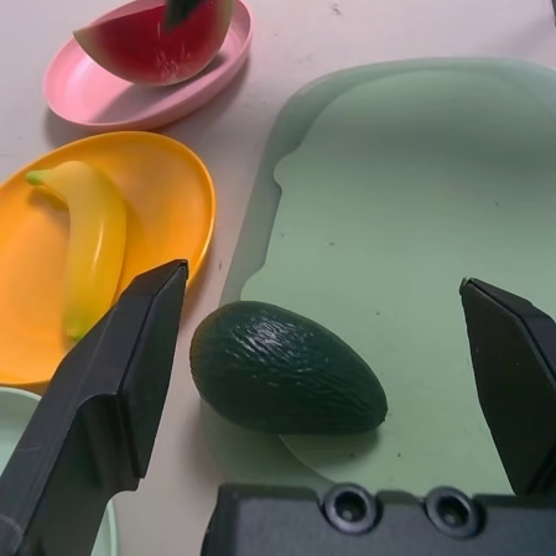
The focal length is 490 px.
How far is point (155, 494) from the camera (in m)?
0.240
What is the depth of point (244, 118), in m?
0.385
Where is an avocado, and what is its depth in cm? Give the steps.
Pixel: (285, 368)
Edges: (190, 343), (385, 408)
Span in pixels = √((385 − 190)² + (408 − 343)²) = 206 px
Real span ≈ 9.0 cm
Depth = focal length × real span ÷ span in pixels = 490 × 9.0 ÷ 206 = 21.4 cm
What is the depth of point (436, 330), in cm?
25.2
